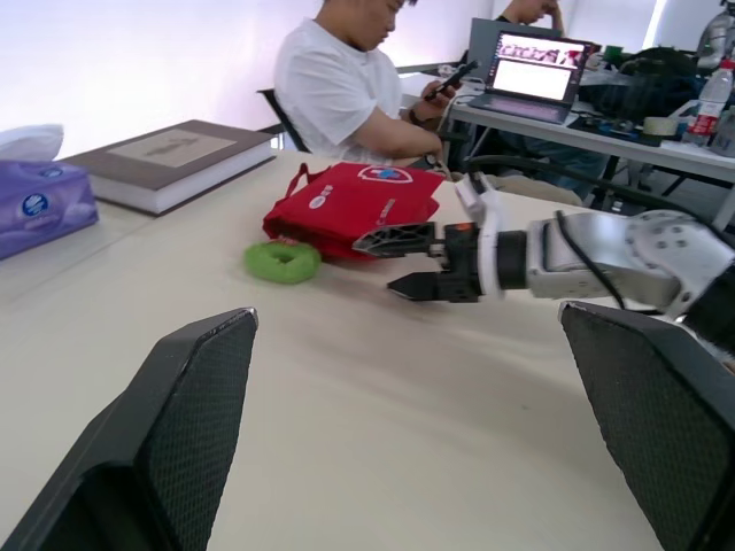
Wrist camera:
Question: Compute the norm of the vector from pixel (x=478, y=339) to pixel (x=241, y=374). (in m) Number only.
Answer: 0.312

Question: Pixel (x=41, y=269) to pixel (x=463, y=350), how far in m? Number only.
Answer: 0.391

Question: what is distance of pixel (x=41, y=269) to the camera
(in m) Number only.
Answer: 0.412

Question: Report the point-to-point distance between pixel (x=492, y=249) and pixel (x=462, y=439). (in m) Number only.
Answer: 0.139

Question: In terms of distance from the camera, by what margin does pixel (x=672, y=123) exceed pixel (x=478, y=339) in m? Number only.
Answer: 0.805

